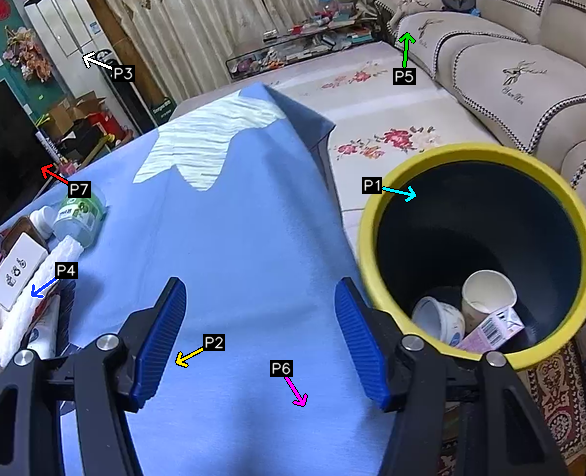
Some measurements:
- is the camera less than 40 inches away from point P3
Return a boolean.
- False
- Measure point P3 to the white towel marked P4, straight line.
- 105.0 inches.
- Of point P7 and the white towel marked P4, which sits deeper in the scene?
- Point P7.
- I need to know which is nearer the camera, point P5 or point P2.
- Point P2.
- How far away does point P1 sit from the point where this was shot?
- 12.0 inches.
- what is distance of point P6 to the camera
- 5.7 inches.
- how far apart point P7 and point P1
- 89.9 inches.
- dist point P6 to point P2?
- 3.5 inches.
